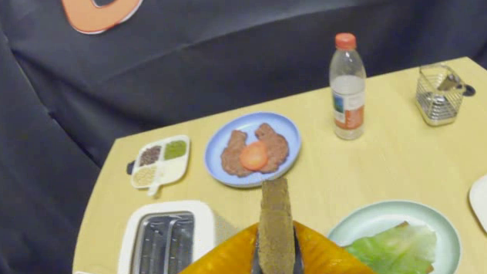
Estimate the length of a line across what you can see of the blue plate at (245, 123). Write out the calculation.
Actual size ≈ 20.9 cm
Edge pixels: (207, 169), (298, 130)
Apparent size = √((298 - 207)² + (169 - 130)²) = 99 px
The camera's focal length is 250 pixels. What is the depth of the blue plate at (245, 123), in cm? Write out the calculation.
Depth = focal length × actual size / apparent size = 250 × 20.9 / 99 = 52.8 cm
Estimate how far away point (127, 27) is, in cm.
55.2
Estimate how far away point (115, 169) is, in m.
0.572
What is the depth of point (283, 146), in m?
0.487
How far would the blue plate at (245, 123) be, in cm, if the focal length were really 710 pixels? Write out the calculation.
Depth = focal length × actual size / apparent size = 710 × 20.9 / 99 = 149.9 cm
